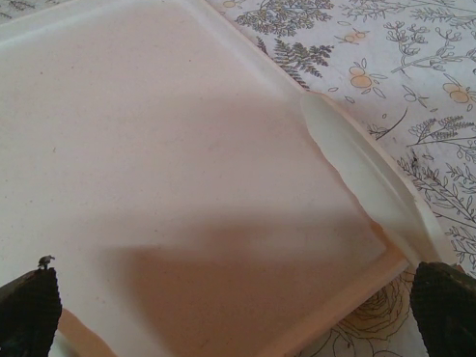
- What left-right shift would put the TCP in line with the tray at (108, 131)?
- Left 7.0 cm.
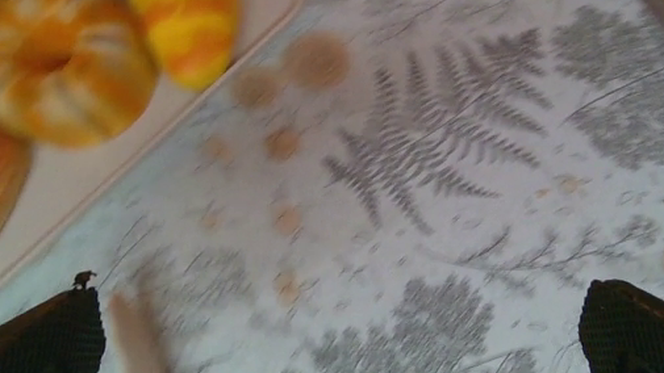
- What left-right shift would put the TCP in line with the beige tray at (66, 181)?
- Left 14.9 cm.
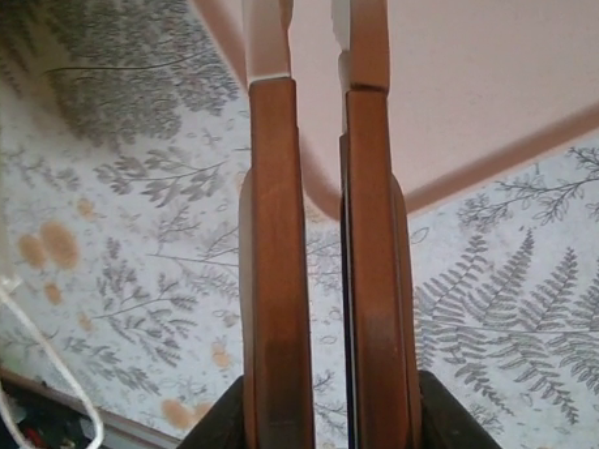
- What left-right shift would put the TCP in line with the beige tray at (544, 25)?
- Right 8.0 cm.
